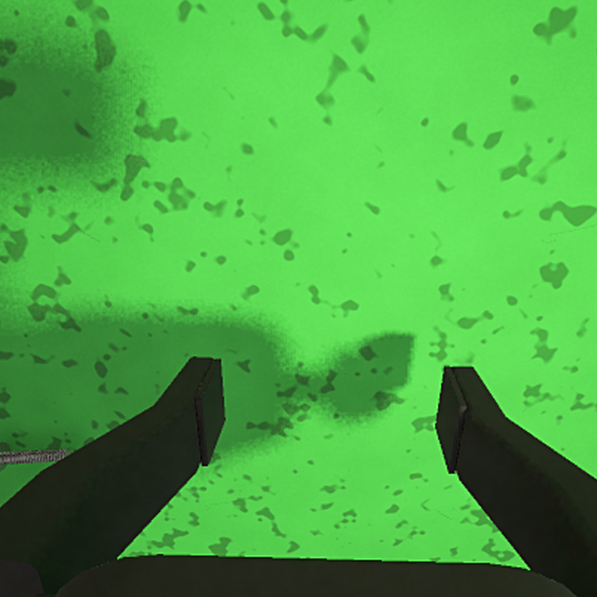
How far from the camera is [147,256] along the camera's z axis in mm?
143

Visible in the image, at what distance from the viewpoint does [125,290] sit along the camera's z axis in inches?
5.91

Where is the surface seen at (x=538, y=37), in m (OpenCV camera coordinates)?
(0.064, -0.070, 0.096)

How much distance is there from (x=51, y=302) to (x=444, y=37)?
0.509 ft

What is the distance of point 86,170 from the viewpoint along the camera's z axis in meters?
0.131

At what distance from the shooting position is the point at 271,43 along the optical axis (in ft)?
0.351

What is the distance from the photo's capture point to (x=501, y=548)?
0.188 m

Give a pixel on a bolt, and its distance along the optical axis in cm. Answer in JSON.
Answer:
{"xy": [3, 455], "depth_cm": 18.6}

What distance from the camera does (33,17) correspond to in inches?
4.45

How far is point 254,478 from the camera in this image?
18.6cm

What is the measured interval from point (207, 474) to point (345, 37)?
175 mm

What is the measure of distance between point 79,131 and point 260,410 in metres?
0.115

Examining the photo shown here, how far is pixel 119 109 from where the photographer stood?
4.77 inches

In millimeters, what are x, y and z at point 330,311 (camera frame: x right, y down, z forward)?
(12, 4, 143)
